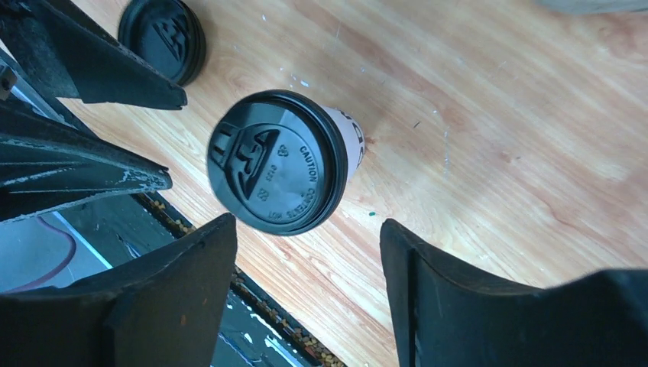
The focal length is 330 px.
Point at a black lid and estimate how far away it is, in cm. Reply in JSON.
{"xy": [277, 166], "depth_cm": 18.9}
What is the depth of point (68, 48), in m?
0.157
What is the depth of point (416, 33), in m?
0.253
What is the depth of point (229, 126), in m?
0.190
